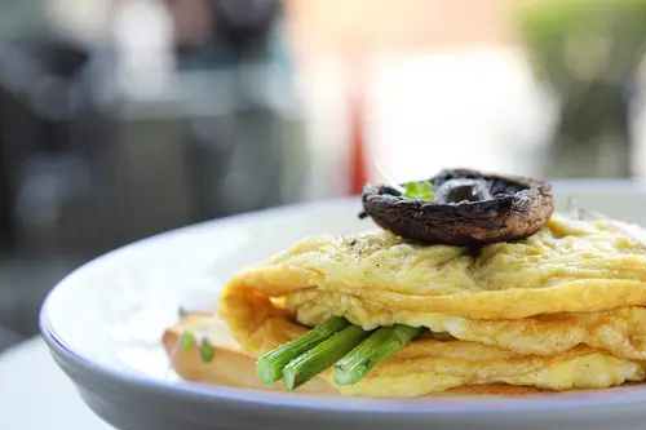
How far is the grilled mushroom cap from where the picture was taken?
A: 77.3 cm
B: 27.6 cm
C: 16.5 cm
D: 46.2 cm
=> D: 46.2 cm
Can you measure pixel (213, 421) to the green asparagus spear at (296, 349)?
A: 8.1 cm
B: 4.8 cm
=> A: 8.1 cm
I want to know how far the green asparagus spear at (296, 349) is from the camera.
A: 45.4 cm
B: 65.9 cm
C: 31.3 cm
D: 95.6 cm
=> A: 45.4 cm
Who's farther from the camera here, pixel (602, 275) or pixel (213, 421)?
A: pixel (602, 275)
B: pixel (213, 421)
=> A: pixel (602, 275)
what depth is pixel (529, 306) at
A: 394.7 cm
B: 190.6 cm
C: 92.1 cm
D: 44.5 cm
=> D: 44.5 cm
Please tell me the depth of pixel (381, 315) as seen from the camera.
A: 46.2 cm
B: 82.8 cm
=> A: 46.2 cm
